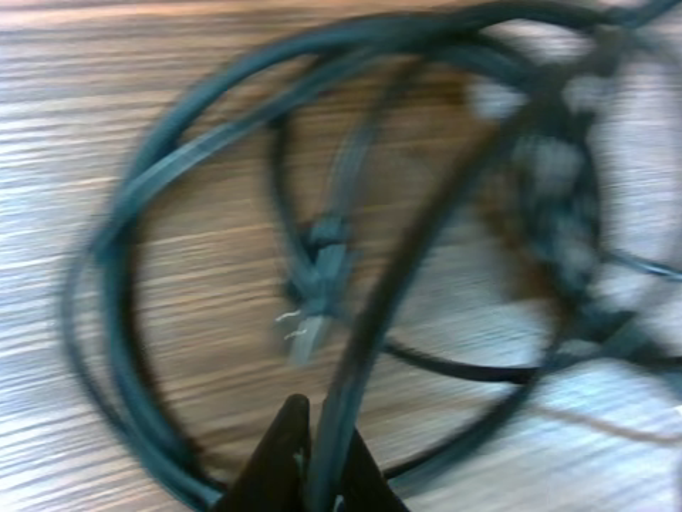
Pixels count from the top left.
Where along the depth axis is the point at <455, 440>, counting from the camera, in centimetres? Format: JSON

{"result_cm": 13.9}

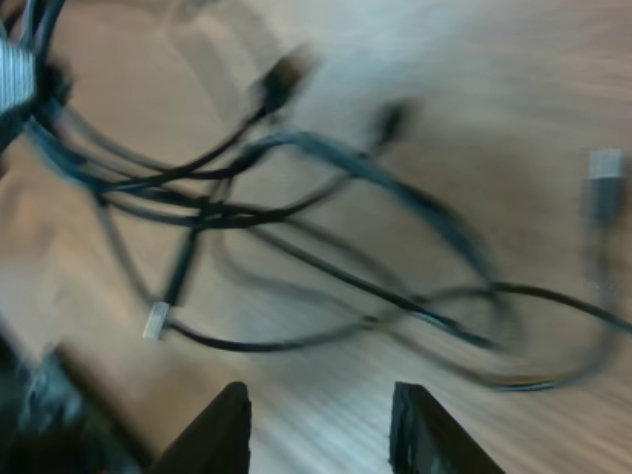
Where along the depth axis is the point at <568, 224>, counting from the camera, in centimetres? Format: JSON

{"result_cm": 22.1}

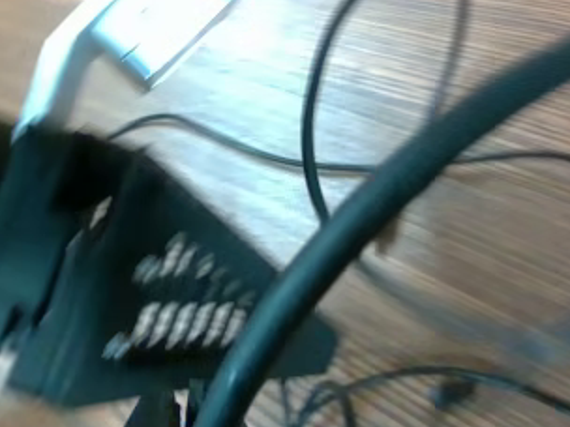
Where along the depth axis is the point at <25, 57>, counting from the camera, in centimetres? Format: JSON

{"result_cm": 48.5}

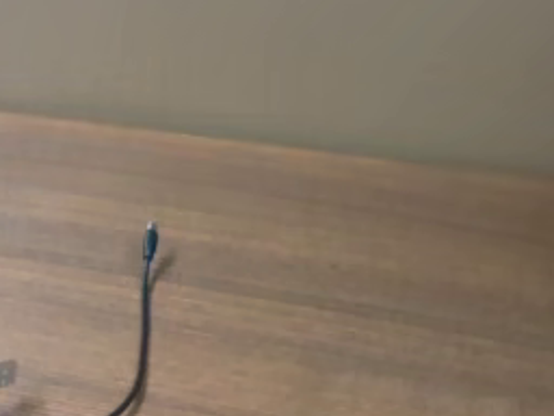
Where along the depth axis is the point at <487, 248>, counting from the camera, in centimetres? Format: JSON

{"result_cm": 50.6}

